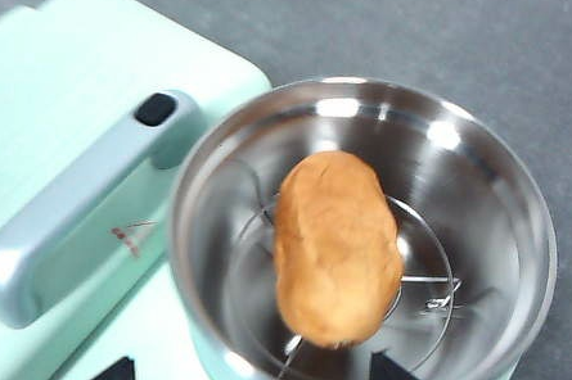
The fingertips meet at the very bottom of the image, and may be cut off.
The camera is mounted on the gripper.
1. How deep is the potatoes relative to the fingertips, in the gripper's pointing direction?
11.2 centimeters along the approach axis.
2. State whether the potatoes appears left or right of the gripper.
Should be right.
